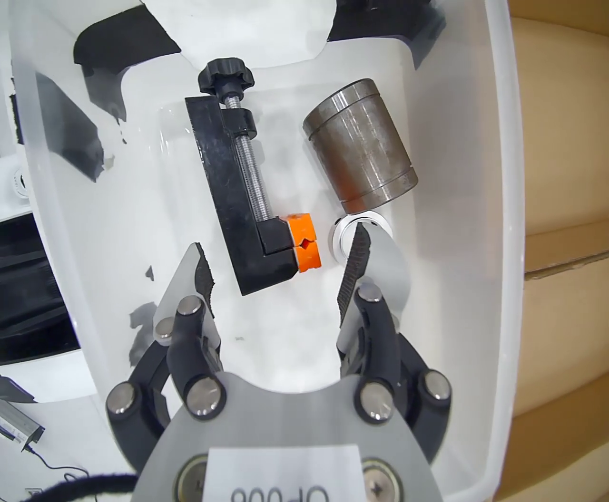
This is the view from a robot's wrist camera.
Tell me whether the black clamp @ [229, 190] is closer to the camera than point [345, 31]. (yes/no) yes
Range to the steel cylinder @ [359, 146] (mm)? Roughly 130 millimeters.
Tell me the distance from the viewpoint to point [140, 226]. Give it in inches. It's about 6.8 inches away.
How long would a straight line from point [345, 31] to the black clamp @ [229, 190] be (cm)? My estimate is 15.8 centimeters.
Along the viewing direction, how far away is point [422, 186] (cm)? About 18.3 centimeters from the camera.
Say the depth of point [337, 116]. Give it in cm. 12.7 centimeters or so.
